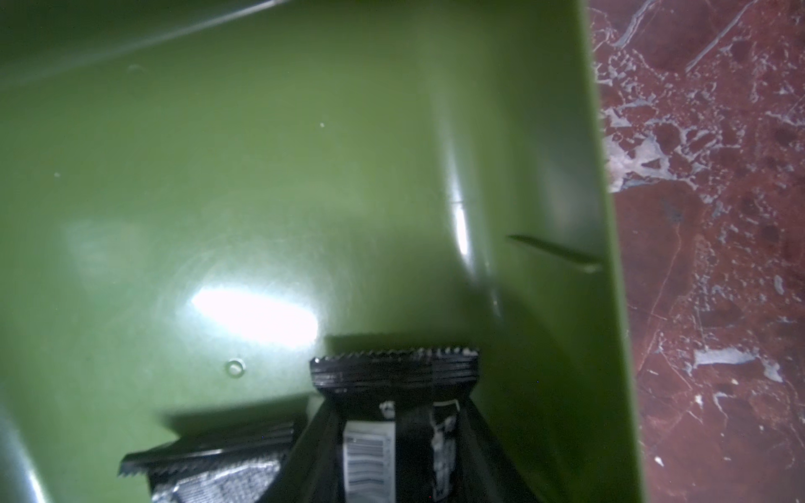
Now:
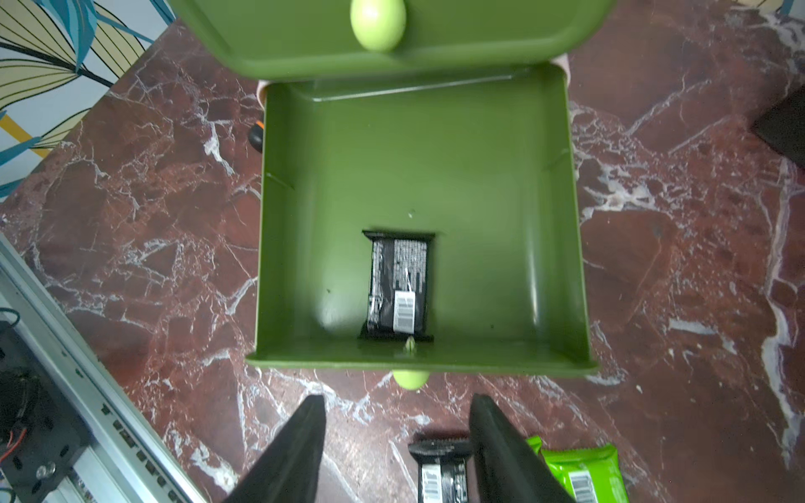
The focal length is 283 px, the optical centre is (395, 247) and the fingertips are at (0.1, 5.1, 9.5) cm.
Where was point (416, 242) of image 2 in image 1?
[256, 461]
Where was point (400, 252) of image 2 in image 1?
[220, 493]
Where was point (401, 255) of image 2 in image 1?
[226, 498]
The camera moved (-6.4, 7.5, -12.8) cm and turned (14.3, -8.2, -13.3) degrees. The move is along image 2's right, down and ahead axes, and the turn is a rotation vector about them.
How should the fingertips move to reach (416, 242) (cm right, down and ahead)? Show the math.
Match in image 1: (256, 461)
Lens distortion: small
Corrected for the turn = (256, 461) rotated by (-14.3, 8.2, 13.3) degrees = (217, 530)
Disparity in y = 530 − 242 = 288 px
Pixels from centre = 530 − 247 = 283 px
Depth = (focal length × move down − pixels from centre × move ahead) ÷ disparity = (283 × 7.5 − 283 × (-12.8)) ÷ 288 = (2122.5 − (-3622.4)) ÷ 288 = 5744.9 ÷ 288 = 19.9 cm
Right of the camera = (x − centre x) × depth ÷ focal length = (416 − 395) × 19.9 ÷ 283 = 1.5 cm
Down from the camera = (y − centre y) × depth ÷ focal length = (242 − 247) × 19.9 ÷ 283 = -0.4 cm
Offset = (right, down, depth) − fingertips = (1.5, -0.4, 19.9) − (0.1, 5.1, 9.5) = (1.4, -5.5, 10.4) cm
If I closed now, would that point be between the fingertips? no
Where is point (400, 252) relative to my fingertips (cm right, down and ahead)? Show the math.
Match in image 1: (220, 493)
Lens distortion: small
Corrected for the turn = (220, 493) rotated by (-14.3, 8.2, 13.3) degrees = (167, 558)
Disparity in y = 558 − 252 = 306 px
Pixels from centre = 558 − 247 = 311 px
Depth = (focal length × move down − pixels from centre × move ahead) ÷ disparity = (283 × 7.5 − 311 × (-12.8)) ÷ 306 = (2122.5 − (-3980.8)) ÷ 306 = 6103.3 ÷ 306 = 19.9 cm
Right of the camera = (x − centre x) × depth ÷ focal length = (400 − 395) × 19.9 ÷ 283 = 0.4 cm
Down from the camera = (y − centre y) × depth ÷ focal length = (252 − 247) × 19.9 ÷ 283 = 0.4 cm
Offset = (right, down, depth) − fingertips = (0.4, 0.4, 19.9) − (0.1, 5.1, 9.5) = (0.3, -4.7, 10.4) cm
If I closed now, would that point be between the fingertips? no
